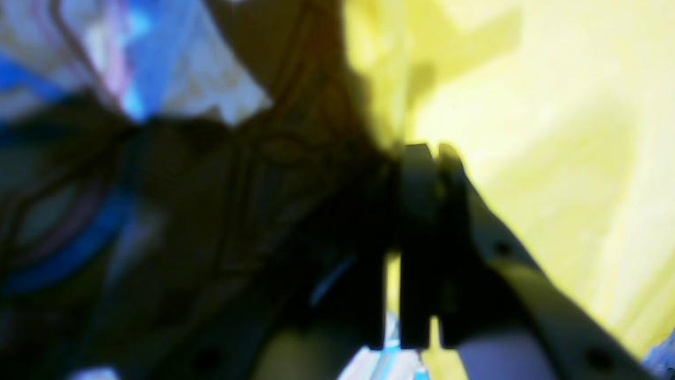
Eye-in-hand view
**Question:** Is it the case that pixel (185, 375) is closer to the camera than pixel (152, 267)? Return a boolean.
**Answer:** True

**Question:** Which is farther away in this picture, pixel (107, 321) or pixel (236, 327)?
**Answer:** Pixel (107, 321).

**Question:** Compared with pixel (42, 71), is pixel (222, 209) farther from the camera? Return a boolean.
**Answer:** True

